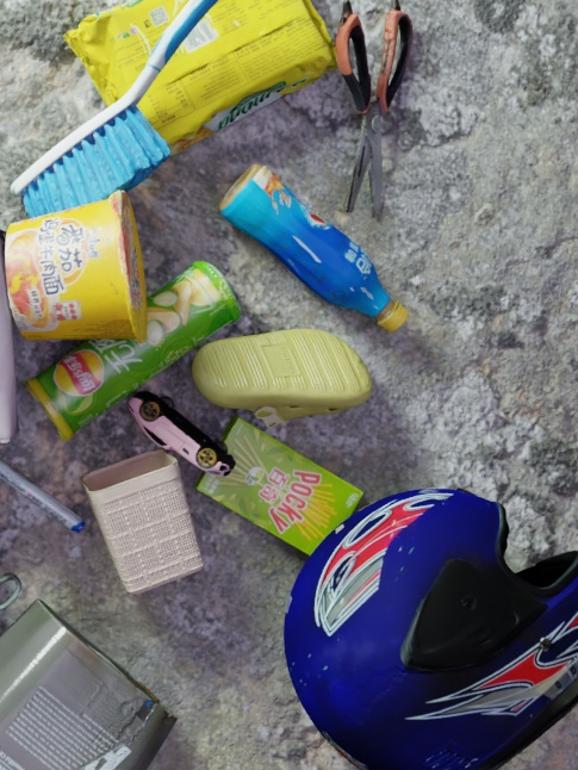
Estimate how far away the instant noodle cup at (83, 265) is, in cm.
98.9
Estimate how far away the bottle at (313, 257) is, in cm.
109.5
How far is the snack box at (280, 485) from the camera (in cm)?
111.4
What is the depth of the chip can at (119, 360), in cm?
106.5
